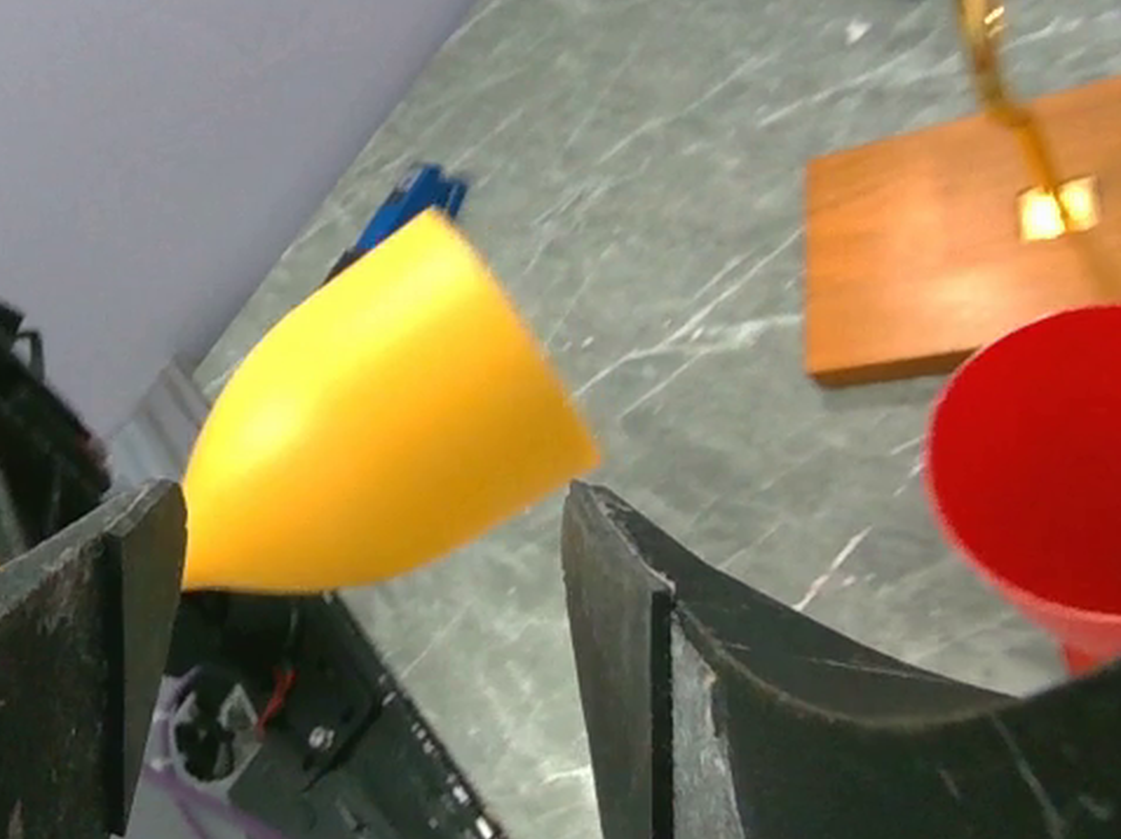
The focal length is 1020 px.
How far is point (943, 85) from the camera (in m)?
0.499
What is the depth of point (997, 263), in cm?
42.5
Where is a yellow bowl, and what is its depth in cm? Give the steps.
Position in the image: (385, 415)
Endpoints: (276, 326), (423, 563)
Apparent span = √((423 - 276)² + (563 - 326)²) = 279 px
Physical span ≈ 7.0 cm
Distance = focal length · physical span / apparent span = 1020 · 7.0 / 279 = 25.6 cm
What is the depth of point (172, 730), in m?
0.642
